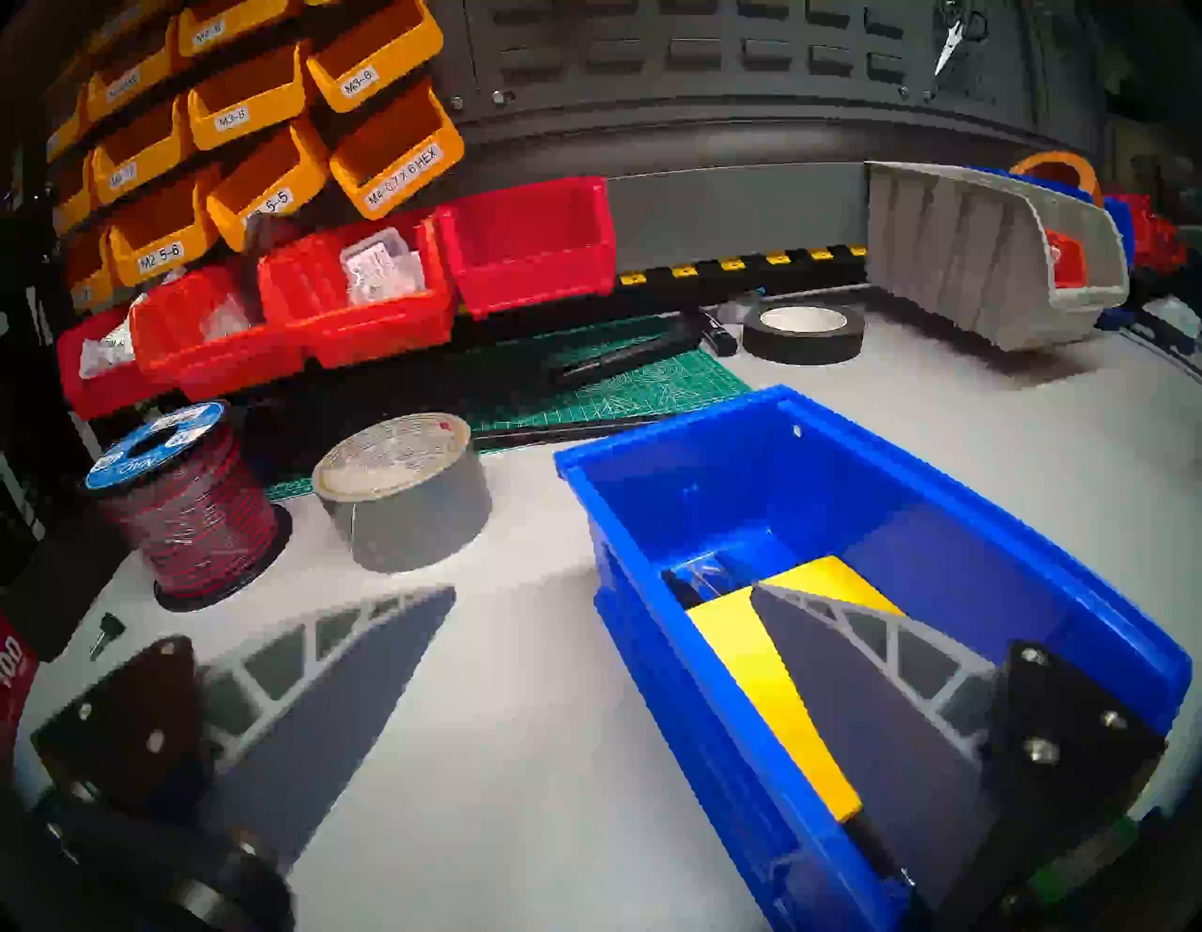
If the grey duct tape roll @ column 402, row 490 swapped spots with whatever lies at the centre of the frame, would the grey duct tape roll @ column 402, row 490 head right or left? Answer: right
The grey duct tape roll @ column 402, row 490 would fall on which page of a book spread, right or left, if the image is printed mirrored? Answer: right
